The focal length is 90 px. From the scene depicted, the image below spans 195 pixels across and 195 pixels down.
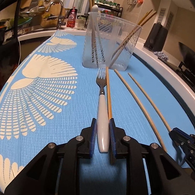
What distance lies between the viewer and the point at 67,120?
0.128 m

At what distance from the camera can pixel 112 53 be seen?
0.237 metres

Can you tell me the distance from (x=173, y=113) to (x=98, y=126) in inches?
8.20

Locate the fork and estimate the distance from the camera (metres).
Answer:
(102,113), 0.138 metres

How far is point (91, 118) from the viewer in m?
0.139

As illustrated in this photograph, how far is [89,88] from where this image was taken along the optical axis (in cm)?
18.6

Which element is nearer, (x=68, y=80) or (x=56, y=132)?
(x=56, y=132)

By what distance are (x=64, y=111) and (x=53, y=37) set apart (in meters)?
0.499

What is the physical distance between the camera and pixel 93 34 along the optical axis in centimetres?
18.7

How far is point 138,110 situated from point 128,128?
0.050 m

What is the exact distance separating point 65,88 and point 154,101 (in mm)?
207

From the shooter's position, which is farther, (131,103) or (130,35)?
(130,35)

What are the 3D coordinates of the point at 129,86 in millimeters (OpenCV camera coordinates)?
(79, -29, 219)

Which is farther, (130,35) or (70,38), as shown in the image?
(70,38)

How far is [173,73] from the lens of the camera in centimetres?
26.1

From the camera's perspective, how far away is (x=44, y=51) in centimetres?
26.9

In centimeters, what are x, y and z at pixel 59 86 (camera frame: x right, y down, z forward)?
(-7.6, -2.1, 17.3)

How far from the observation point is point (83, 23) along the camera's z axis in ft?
2.848
